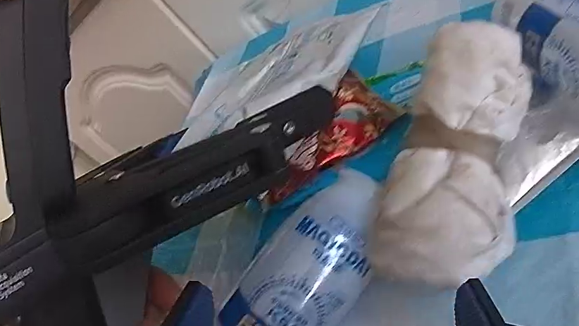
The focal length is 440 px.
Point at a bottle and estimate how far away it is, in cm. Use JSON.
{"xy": [294, 288], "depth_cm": 15.1}
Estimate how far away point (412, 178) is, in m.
0.145
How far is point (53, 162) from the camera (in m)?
0.121
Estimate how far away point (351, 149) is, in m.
0.204
